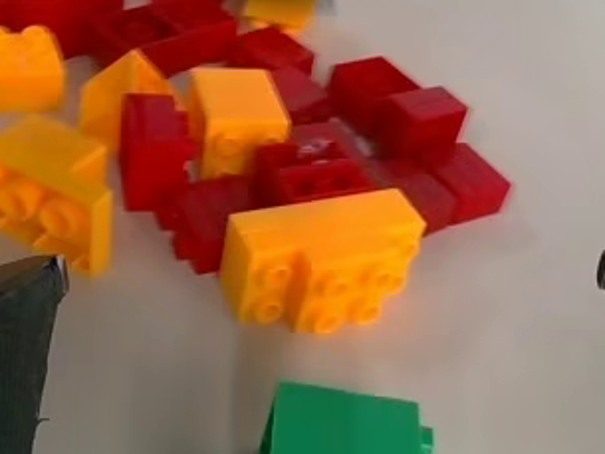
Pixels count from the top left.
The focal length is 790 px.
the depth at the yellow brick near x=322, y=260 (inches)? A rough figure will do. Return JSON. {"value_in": 9}
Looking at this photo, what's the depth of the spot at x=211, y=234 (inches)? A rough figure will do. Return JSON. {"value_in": 10}
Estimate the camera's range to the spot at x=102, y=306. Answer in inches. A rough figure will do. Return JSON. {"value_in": 10}
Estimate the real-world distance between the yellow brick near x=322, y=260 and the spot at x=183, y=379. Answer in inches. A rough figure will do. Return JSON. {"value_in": 2}
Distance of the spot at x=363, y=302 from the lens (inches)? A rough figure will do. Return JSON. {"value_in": 10}
